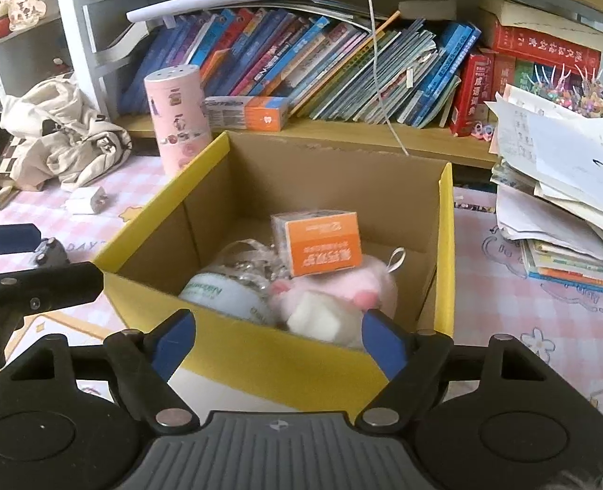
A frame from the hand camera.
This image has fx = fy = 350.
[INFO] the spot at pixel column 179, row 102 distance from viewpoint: 42.9 centimeters
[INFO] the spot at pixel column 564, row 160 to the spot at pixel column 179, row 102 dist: 48.9 centimeters
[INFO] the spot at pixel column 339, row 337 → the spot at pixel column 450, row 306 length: 7.3 centimeters
